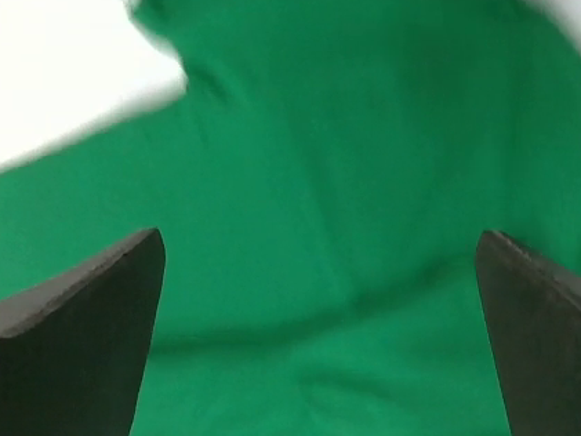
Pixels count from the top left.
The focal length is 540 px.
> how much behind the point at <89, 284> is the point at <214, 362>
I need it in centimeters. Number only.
27.7
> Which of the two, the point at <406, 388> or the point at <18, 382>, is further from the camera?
point at <406, 388>
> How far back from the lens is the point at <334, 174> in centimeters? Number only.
30.8
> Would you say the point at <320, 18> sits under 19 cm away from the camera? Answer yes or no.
No
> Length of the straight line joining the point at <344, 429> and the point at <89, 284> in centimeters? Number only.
27.4
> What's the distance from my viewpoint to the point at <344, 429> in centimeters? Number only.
33.3
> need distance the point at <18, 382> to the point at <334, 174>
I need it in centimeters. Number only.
24.3
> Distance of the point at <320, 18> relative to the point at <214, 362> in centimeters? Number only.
23.3
